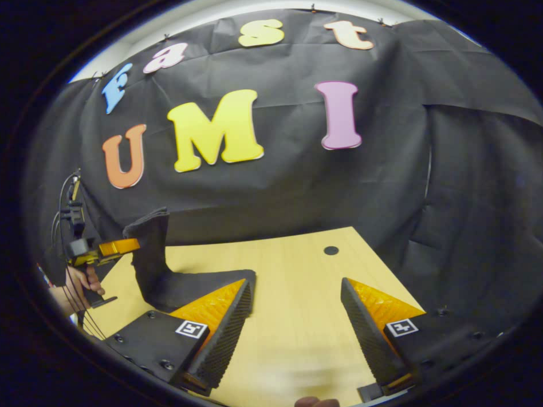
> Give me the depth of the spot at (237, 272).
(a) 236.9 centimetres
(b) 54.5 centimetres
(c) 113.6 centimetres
(b) 54.5 centimetres
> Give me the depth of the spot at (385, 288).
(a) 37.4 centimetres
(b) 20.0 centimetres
(a) 37.4 centimetres
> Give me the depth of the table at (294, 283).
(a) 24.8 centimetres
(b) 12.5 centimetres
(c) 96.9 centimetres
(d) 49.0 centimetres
(d) 49.0 centimetres
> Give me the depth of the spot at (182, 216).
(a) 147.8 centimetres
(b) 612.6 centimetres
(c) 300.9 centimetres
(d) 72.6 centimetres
(d) 72.6 centimetres
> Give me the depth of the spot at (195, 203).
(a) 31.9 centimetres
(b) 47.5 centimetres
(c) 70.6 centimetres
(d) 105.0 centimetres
(c) 70.6 centimetres
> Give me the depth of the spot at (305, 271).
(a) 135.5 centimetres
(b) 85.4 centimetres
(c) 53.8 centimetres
(c) 53.8 centimetres
